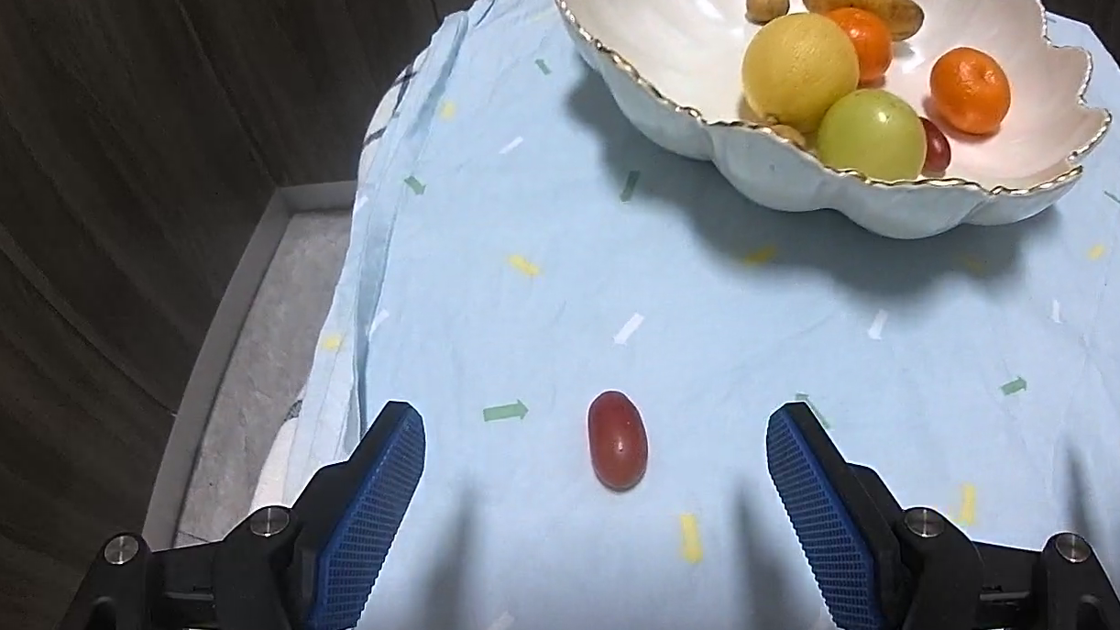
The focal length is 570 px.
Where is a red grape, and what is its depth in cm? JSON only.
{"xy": [618, 435], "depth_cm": 16.2}
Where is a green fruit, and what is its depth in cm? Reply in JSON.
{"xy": [872, 133], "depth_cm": 19.7}
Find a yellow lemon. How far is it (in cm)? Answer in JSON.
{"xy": [801, 62], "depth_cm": 21.8}
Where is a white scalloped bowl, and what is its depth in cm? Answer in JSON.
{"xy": [653, 8], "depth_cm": 30.1}
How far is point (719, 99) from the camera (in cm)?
27.7
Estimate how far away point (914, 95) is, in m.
0.27
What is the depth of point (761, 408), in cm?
17.7
